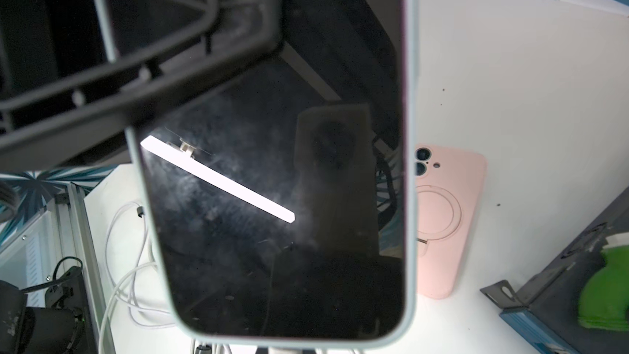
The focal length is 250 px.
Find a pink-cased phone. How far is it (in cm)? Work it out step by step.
Location: (449, 182)
Edge pixels: (450, 147), (450, 293)
Size in pixels = 293 - 147 = 146 px
Physical size ~ 14.7 cm
Depth = focal length * physical size / size in pixels = 250 * 14.7 / 146 = 25.2 cm
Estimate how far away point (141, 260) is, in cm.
39.0
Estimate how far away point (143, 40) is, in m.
0.05
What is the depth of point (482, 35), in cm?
31.9
